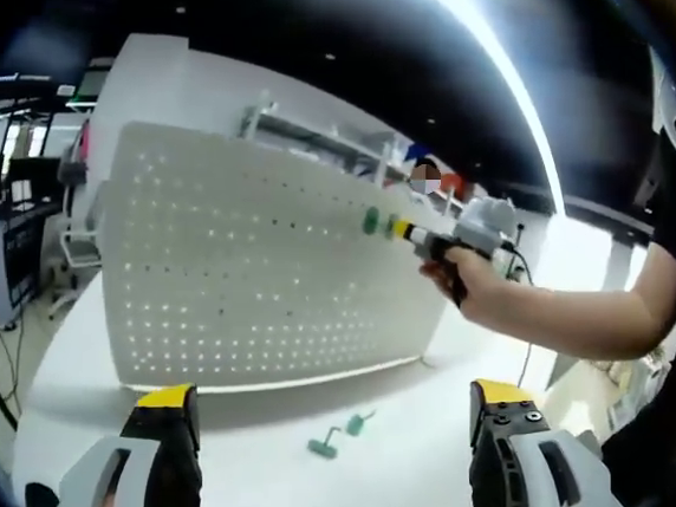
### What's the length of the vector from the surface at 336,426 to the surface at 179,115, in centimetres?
284.7 cm

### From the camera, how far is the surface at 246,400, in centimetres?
33.6 cm

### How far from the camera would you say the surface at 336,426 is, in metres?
0.336 m

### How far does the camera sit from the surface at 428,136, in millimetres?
3399 mm

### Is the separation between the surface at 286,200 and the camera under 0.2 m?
nope

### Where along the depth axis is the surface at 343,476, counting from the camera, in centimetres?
23.6 cm

